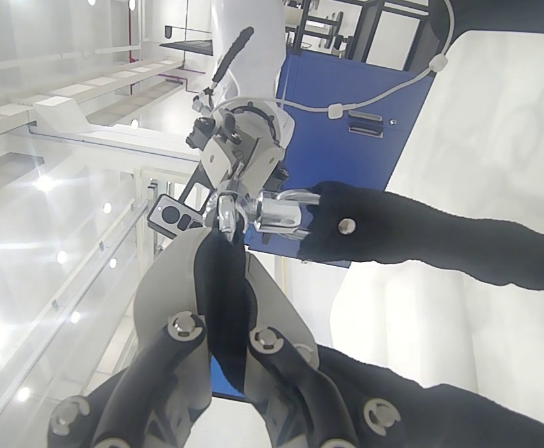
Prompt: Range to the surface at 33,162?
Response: Estimated at 300 cm.

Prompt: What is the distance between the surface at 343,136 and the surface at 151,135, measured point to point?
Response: The distance is about 317 cm.

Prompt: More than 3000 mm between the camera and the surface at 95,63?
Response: Yes.

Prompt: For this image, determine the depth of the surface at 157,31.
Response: It's roughly 555 cm from the lens.

